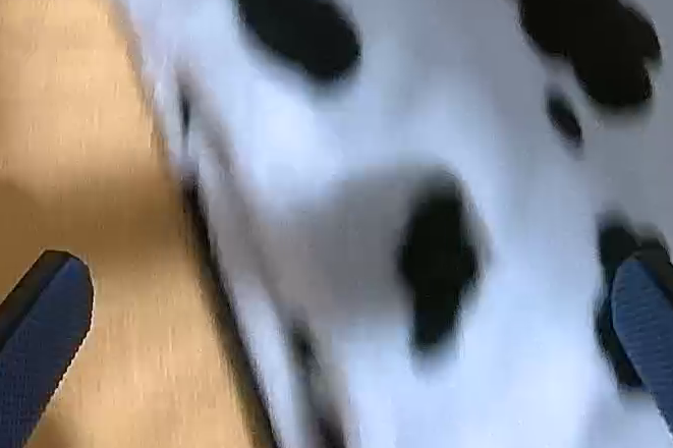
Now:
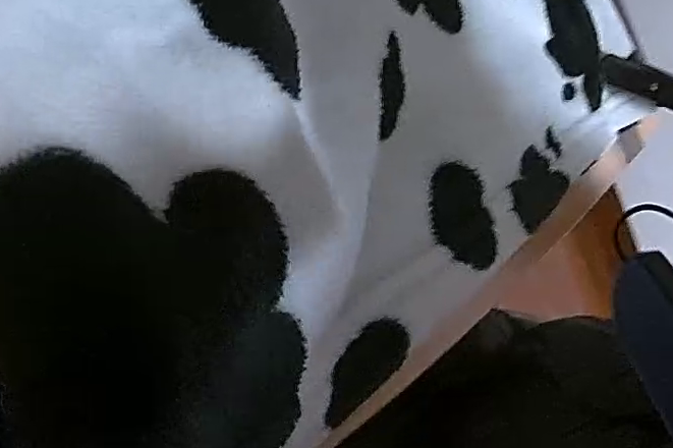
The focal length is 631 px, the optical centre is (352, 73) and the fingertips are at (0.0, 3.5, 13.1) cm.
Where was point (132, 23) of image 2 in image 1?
[564, 435]
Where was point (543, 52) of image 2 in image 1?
out of view
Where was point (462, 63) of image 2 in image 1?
out of view
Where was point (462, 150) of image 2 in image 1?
out of view
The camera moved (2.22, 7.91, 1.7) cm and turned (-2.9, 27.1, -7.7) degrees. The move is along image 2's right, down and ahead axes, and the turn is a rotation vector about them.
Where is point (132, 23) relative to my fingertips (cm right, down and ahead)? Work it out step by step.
In image 1: (564, 435)
Lens distortion: too large to triangulate
Depth ~ 11.6 cm
Right of the camera ~ -4.2 cm
Down from the camera ~ -1.0 cm
From the fingertips = (right, down, depth) - fingertips = (-4.2, -1.0, 11.6) - (0.0, 3.5, 13.1) = (-4.2, -4.5, -1.5) cm
Between the fingers? no
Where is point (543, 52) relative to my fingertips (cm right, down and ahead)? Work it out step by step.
In image 1: out of view, so can't triangulate
Depth ~ 31.8 cm
Right of the camera ~ 9.9 cm
Down from the camera ~ -1.1 cm
From the fingertips = (right, down, depth) - fingertips = (9.9, -1.1, 31.8) - (0.0, 3.5, 13.1) = (9.9, -4.6, 18.7) cm
Between the fingers? no
